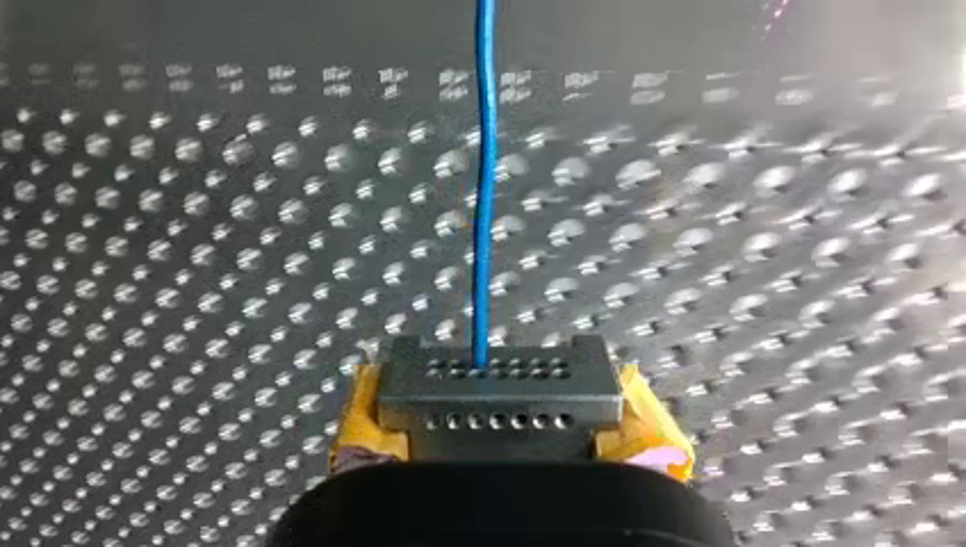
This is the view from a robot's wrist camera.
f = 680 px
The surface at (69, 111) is 0 mm above the table.
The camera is 214 mm above the table.
